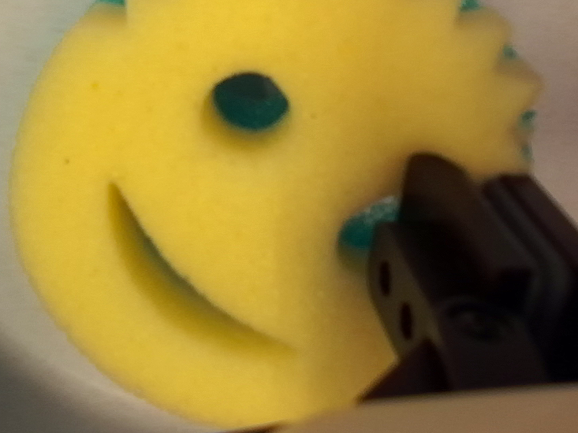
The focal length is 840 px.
[request] Do you think the sponge at x=254, y=207 or point x=92, y=420 is closer to the camera?
[reply] The sponge at x=254, y=207.
[request] Please tell me the depth of point x=278, y=50 as seen from the camera.
[reply] 14.7 cm.
[request] Give the depth of point x=181, y=37 relative to the camera.
[reply] 14.5 cm.
[request] How much distance separates the camera from point x=459, y=35?
[reply] 15.2 cm.
[request] From this vantage point, how far off is point x=418, y=228?
[reply] 14.8 cm.
[request] Where along the depth axis is point x=348, y=140, counting from the camera?
[reply] 15.4 cm.
